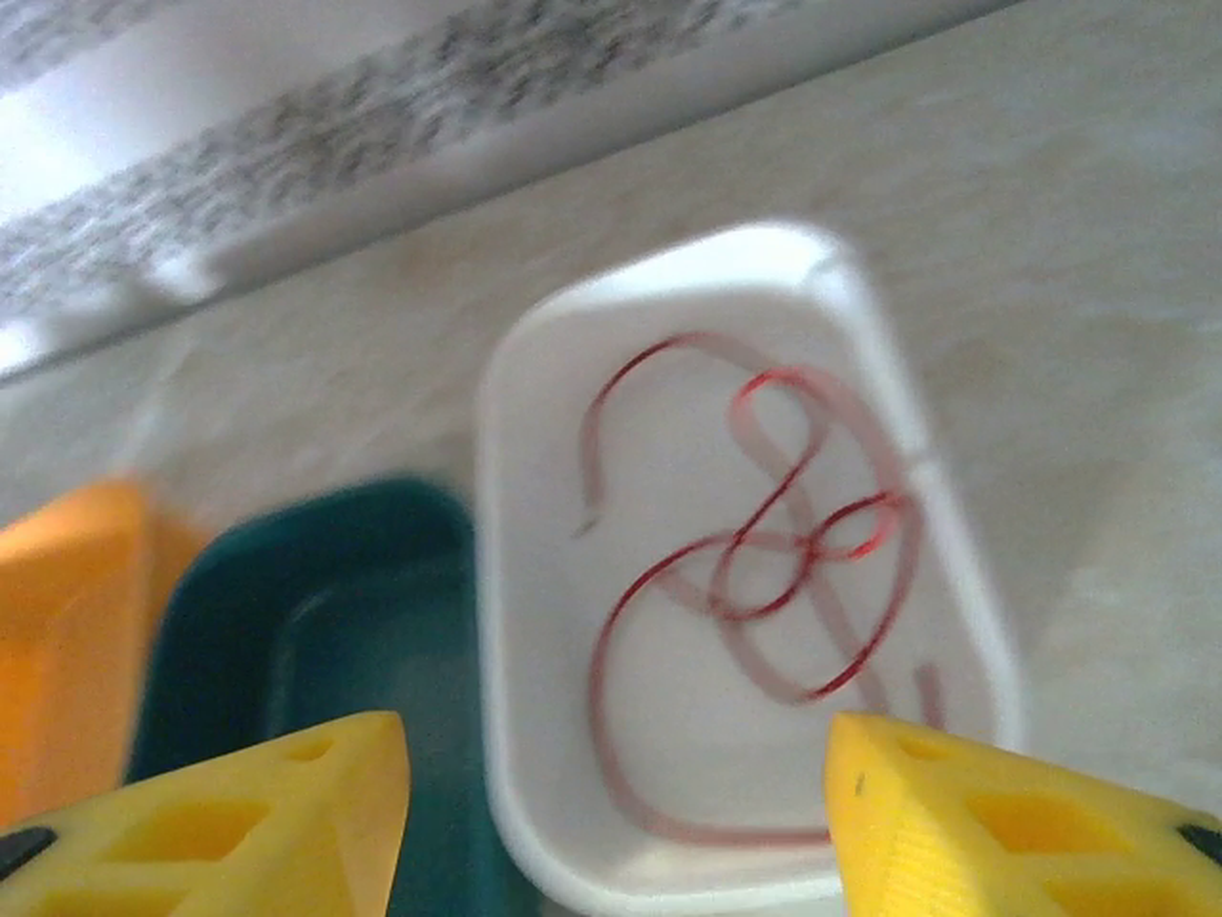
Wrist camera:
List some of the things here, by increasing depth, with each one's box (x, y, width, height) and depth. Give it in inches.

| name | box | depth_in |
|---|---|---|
| white plastic tray | [477, 224, 546, 691] | 11.3 |
| red wire | [580, 332, 342, 514] | 12.5 |
| dark green plastic tray | [128, 480, 410, 437] | 14.9 |
| orange plastic tray | [0, 481, 204, 346] | 17.7 |

